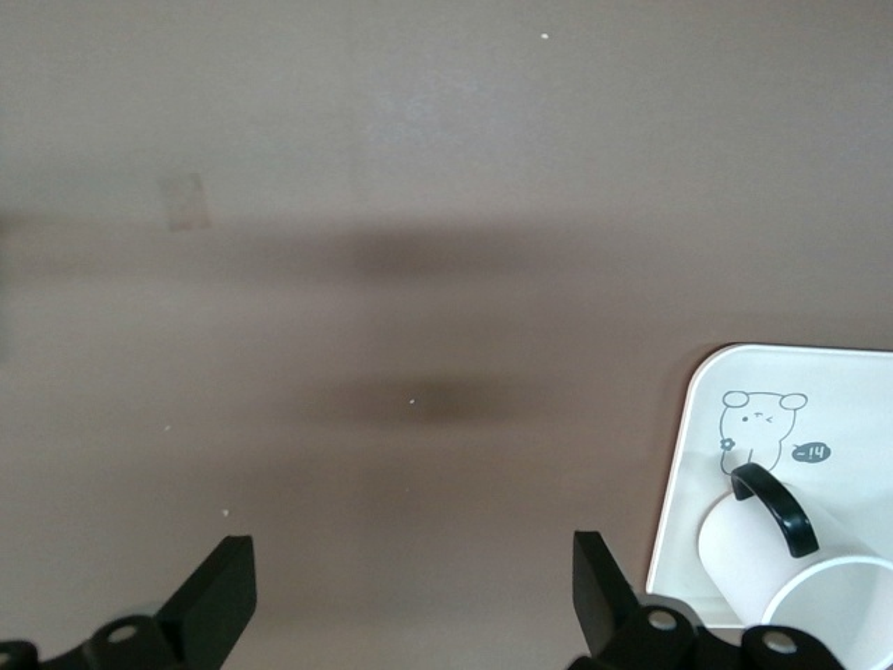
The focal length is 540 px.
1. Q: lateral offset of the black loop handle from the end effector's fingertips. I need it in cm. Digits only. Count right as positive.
19.3
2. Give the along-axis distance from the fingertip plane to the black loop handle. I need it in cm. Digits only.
16.0
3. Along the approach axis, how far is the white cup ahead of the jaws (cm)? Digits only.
17.4
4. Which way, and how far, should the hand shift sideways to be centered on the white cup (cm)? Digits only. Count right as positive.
27.0
